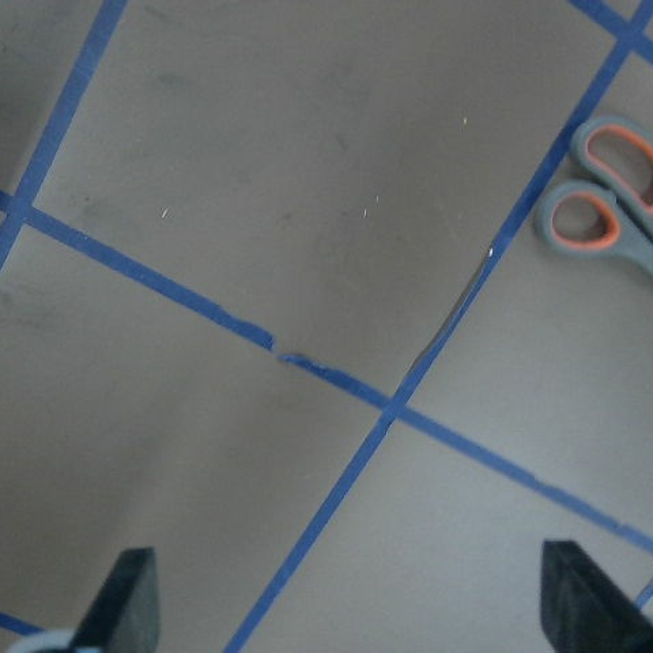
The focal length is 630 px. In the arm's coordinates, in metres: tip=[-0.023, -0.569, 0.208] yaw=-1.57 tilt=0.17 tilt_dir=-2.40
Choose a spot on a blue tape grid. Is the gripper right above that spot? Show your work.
Blue tape grid: pixel (629, 34)
Going straight down, the gripper lands at: (278, 348)
Offset right in the picture ≈ 0.192 m
Offset up in the picture ≈ 0.165 m
Picture right, in the arm's axes = (cos(yaw), sin(yaw)) = (cos(-1.57), sin(-1.57)) = (0.001, -1.000)
Picture up, in the arm's axes = (-sin(yaw), cos(yaw)) = (1.000, 0.001)
Move = offset right · picture right + offset up · picture up = 0.192 · (0.001, -1.000) + 0.165 · (1.000, 0.001) = (0.165, -0.192) m
New position = tip + move = (-0.023, -0.569) + (0.165, -0.192) = (0.142, -0.761) m
Length of the move = √(0.165² + (-0.192)²) = 0.253 m
Lined up (within 0.02 m)? 0.253 ≥ 0.02, so no
